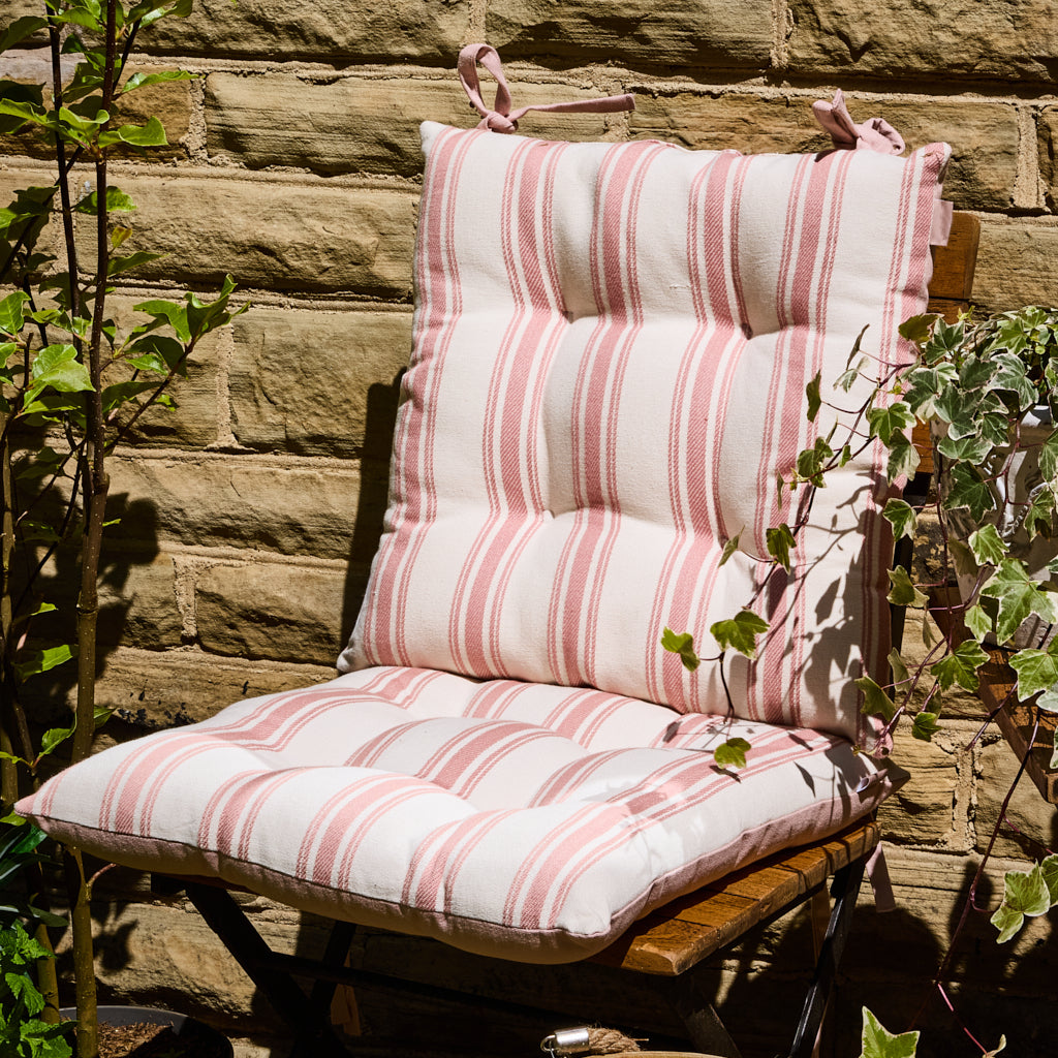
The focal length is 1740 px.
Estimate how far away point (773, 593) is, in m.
1.238
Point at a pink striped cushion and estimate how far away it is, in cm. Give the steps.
Location: (456, 802)
Edges: (25, 802), (875, 802)
Apparent span = 875 − 25 = 850 px
Actual span ≈ 53.6 cm
Distance = focal length × actual span / apparent span = 1740 × 53.6 / 850 = 109.7 cm
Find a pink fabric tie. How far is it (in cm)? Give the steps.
Location: (502, 93)
Edges: (460, 81), (633, 107)
Apparent span = √((633 − 460)² + (107 − 81)²) = 175 px
Actual span ≈ 14.3 cm
Distance = focal length × actual span / apparent span = 1740 × 14.3 / 175 = 142.2 cm
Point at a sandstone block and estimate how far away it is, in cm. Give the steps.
Location: (358, 121)
Edges: (209, 124), (602, 118)
Apparent span = √((602 − 209)² + (124 − 118)²) = 393 px
Actual span ≈ 35.2 cm
Distance = focal length × actual span / apparent span = 1740 × 35.2 / 393 = 155.8 cm
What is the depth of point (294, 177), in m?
1.574
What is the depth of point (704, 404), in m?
1.288
